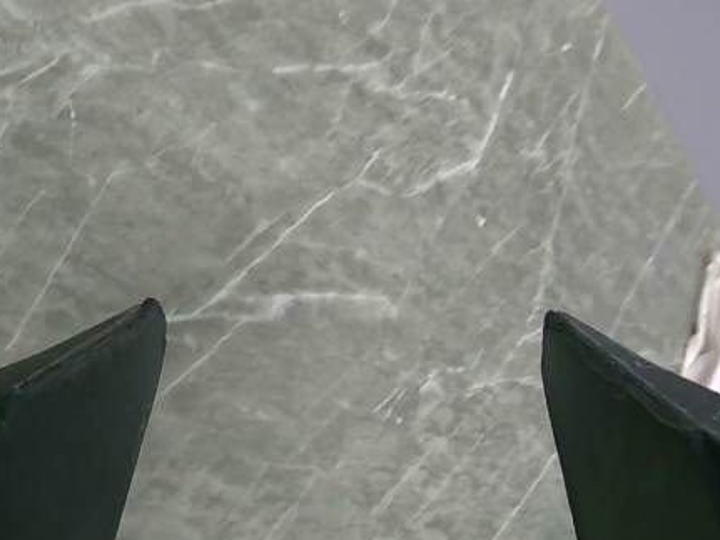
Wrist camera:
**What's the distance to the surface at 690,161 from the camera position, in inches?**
28.4

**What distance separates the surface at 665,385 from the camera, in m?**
0.098

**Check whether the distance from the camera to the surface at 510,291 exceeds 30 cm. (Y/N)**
Y

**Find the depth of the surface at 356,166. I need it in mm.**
403

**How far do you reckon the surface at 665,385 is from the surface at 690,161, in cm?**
71.8

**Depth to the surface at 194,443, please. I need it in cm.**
33.2

